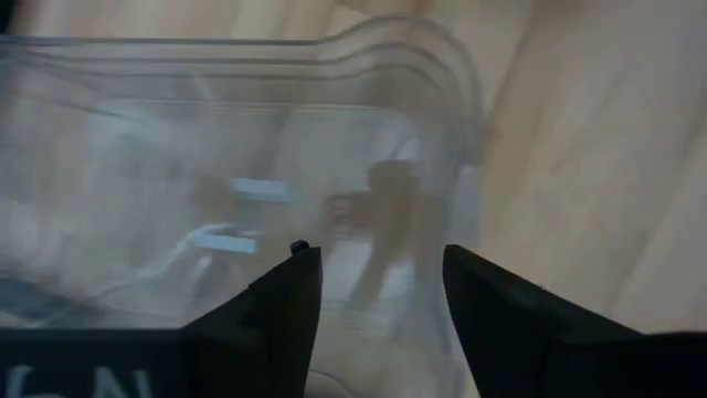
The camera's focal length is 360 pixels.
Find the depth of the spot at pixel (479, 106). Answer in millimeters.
263
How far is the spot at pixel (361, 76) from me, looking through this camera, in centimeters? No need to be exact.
27
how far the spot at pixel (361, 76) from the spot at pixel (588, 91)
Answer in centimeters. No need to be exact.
16
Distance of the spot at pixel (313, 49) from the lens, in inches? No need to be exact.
11
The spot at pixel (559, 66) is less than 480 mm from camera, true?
yep
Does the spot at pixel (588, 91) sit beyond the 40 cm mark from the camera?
nope
